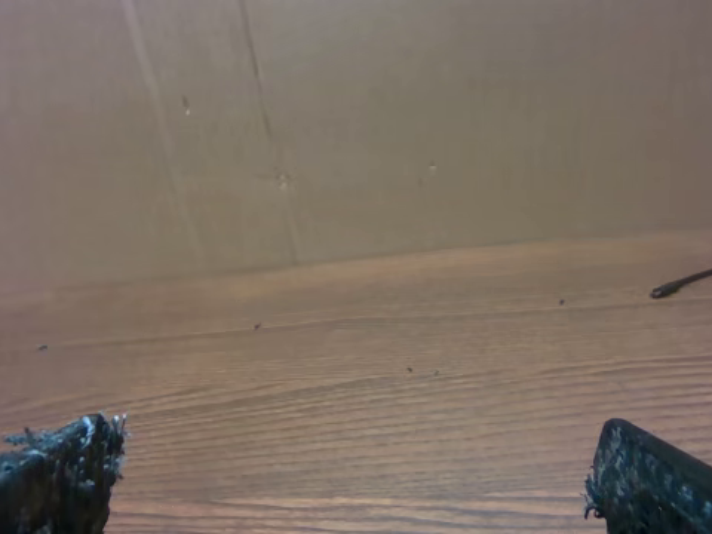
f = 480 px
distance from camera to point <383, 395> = 39 cm.
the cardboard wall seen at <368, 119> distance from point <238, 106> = 16 cm.
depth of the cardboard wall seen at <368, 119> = 58 cm.
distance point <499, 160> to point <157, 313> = 46 cm.
